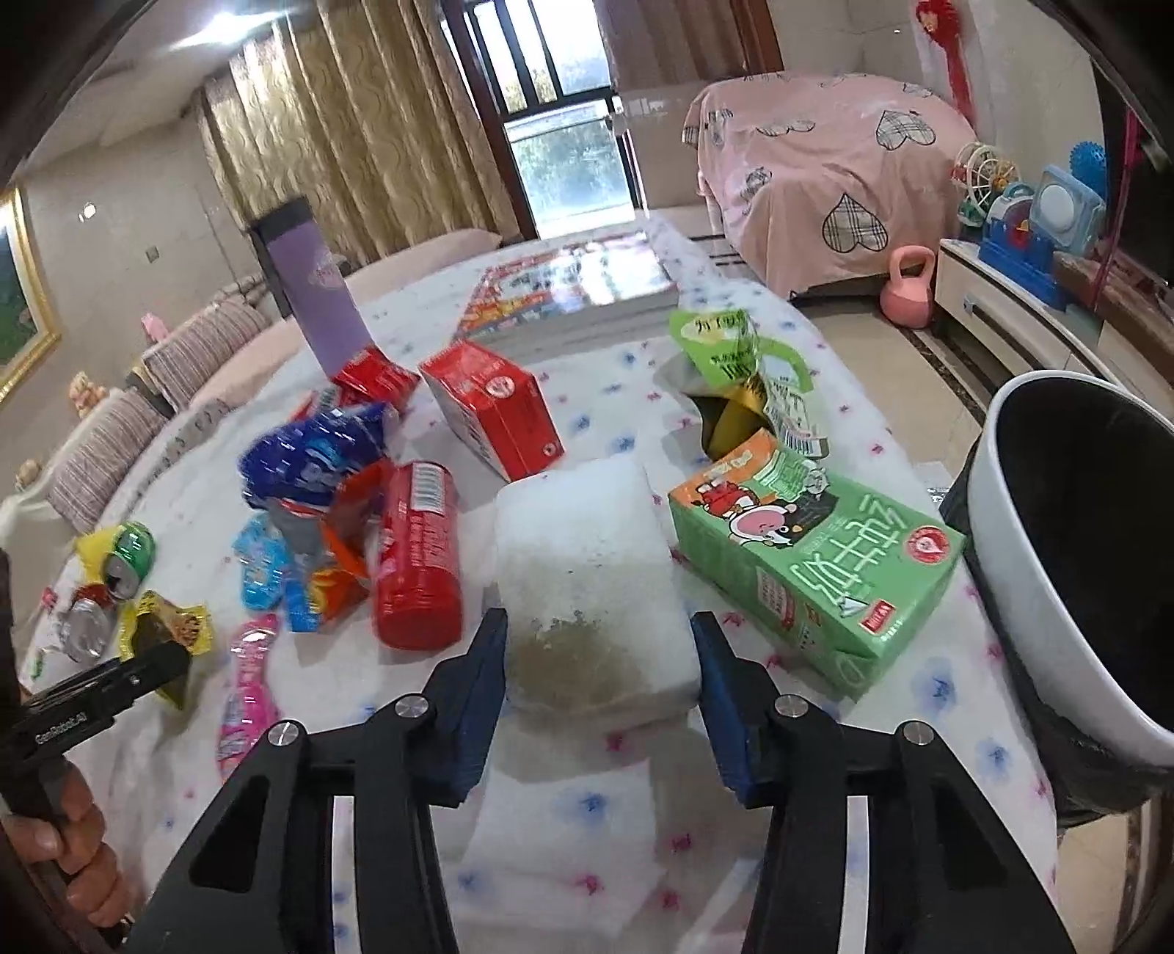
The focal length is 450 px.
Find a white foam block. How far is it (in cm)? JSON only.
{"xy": [588, 573], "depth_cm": 11.2}
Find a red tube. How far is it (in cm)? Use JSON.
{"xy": [419, 558], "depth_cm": 15.8}
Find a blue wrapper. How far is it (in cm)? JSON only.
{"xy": [316, 456], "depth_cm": 20.2}
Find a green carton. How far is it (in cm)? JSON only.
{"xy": [808, 566], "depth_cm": 10.9}
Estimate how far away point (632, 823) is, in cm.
10.0
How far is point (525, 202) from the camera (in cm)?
188.2
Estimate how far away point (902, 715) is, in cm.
9.8
